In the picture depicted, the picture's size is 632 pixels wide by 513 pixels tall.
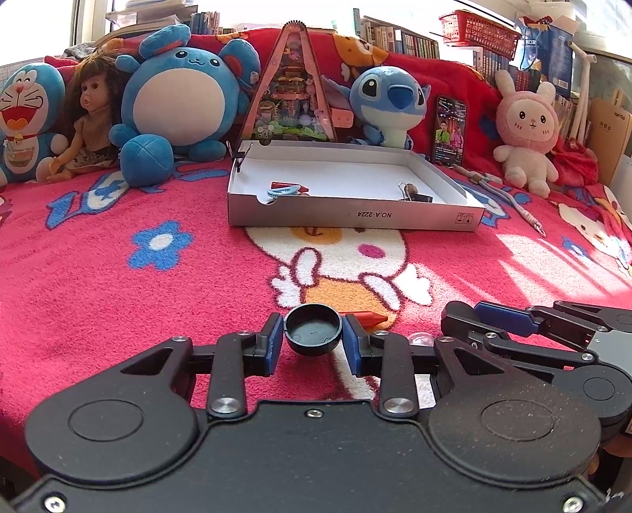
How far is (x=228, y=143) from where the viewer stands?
488mm

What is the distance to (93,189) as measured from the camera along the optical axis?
0.334 m

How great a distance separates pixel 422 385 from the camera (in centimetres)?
15.8

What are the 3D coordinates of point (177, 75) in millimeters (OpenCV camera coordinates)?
(-209, -263, 358)

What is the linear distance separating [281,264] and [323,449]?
0.204 meters

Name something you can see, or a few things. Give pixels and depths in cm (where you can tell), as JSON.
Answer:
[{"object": "clear dome", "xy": [421, 338]}, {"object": "red crayon", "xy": [367, 317], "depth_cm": 19.2}]

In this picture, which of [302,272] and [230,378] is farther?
[302,272]

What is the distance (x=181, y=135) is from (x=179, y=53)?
0.146 meters

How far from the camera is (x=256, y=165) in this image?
0.438 meters

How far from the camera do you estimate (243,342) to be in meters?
0.101

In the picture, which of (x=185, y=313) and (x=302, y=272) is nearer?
(x=185, y=313)

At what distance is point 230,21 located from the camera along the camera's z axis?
0.470m

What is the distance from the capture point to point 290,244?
0.274 metres

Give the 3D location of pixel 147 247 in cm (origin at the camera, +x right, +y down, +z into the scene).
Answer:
(-15.6, -0.1, 24.5)

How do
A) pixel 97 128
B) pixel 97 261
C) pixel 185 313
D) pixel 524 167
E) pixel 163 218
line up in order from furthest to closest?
pixel 524 167 > pixel 97 128 > pixel 163 218 > pixel 97 261 > pixel 185 313

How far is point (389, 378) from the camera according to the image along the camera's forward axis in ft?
0.238

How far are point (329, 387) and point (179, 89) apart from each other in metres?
0.437

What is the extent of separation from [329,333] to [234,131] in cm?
43.8
